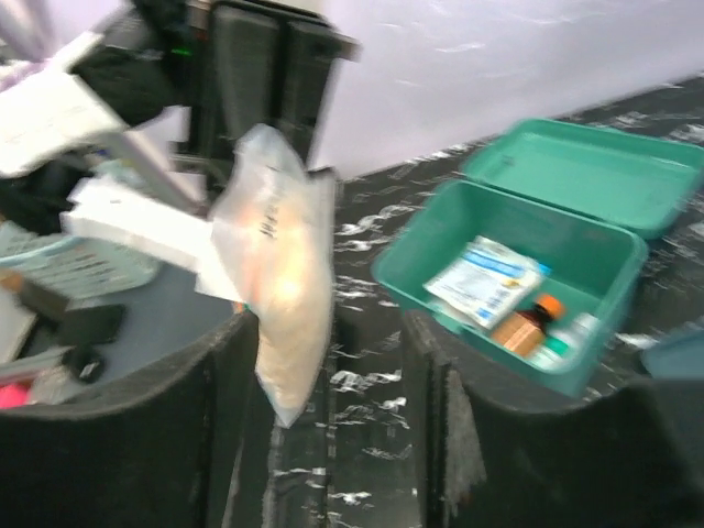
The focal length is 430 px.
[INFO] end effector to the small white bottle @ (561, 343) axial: 128 mm
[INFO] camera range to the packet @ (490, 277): 501 mm
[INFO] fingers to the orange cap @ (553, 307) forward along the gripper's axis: 175 mm
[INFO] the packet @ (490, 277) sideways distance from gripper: 171 mm right
